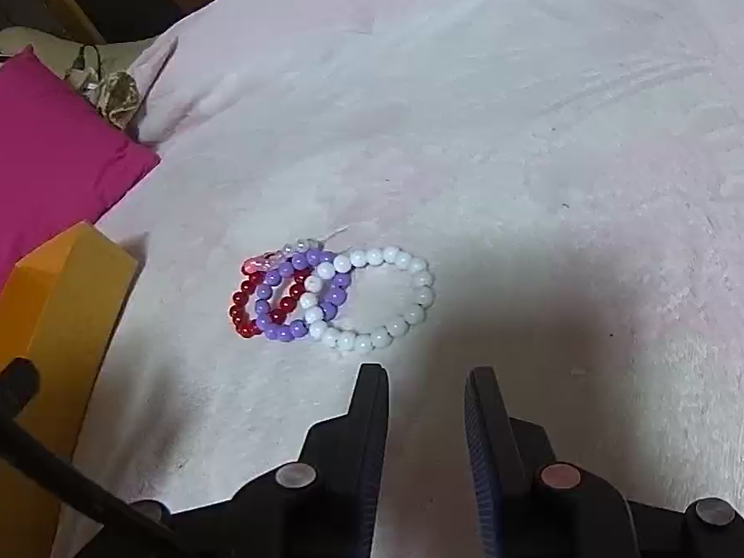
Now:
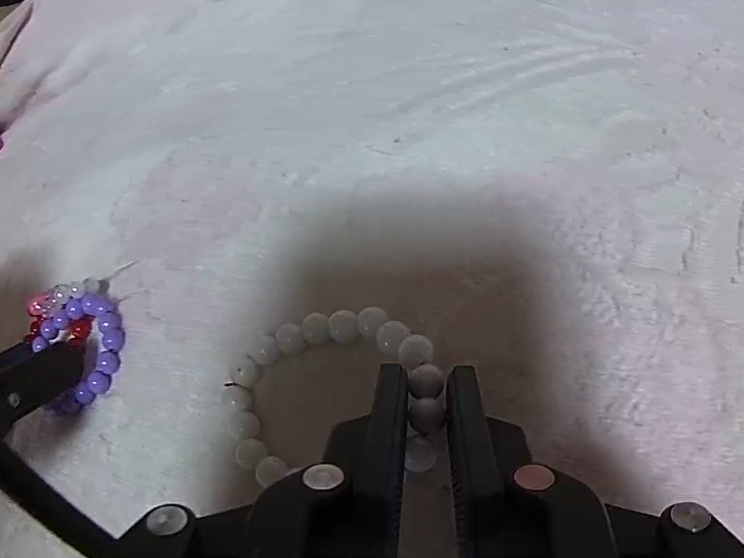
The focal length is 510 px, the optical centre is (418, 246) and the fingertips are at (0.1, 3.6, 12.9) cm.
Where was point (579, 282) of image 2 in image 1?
[684, 208]
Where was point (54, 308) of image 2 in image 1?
[278, 263]
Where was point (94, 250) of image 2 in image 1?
[304, 221]
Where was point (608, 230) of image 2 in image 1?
[701, 176]
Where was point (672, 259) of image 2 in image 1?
out of view
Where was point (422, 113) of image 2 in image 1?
[568, 110]
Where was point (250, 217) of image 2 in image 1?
[448, 185]
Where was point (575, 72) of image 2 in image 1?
[671, 77]
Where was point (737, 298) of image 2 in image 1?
out of view
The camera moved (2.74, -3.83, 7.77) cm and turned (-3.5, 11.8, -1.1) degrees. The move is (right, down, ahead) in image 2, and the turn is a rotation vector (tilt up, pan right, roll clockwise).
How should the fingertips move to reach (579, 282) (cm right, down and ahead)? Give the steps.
In image 1: (684, 208)
Lens distortion: significant, but it mostly cancels in the depth
With the camera's turn undone = (684, 208) rotated by (3.5, -11.8, 1.1) degrees = (564, 184)
Parallax in y = 184 - 282 = -98 px
Pixels from centre = 184 - 246 = -62 px
Depth = (focal length * move down - pixels from centre * move ahead) / parallax = (510 * (-3.83) - (-62) * 7.77) / (-98) = (-1953.3 - (-481.74)) / (-98) = -1471.56 / (-98) = 15.0 cm
Right of the camera ~ 4.9 cm
Down from the camera ~ 1.1 cm
From the fingertips = (right, down, depth) - fingertips = (4.9, 1.1, 15.0) - (0.1, 3.6, 12.9) = (4.8, -2.5, 2.1) cm
Between the fingers? no
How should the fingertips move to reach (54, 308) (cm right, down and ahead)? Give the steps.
In image 1: (278, 263)
Lens distortion: too large to triangulate
Depth by eye ~ 19.1 cm
Right of the camera ~ -16.8 cm
Down from the camera ~ 2.9 cm
From the fingertips = (right, down, depth) - fingertips = (-16.8, 2.9, 19.1) - (0.1, 3.6, 12.9) = (-16.9, -0.7, 6.2) cm
Between the fingers? no
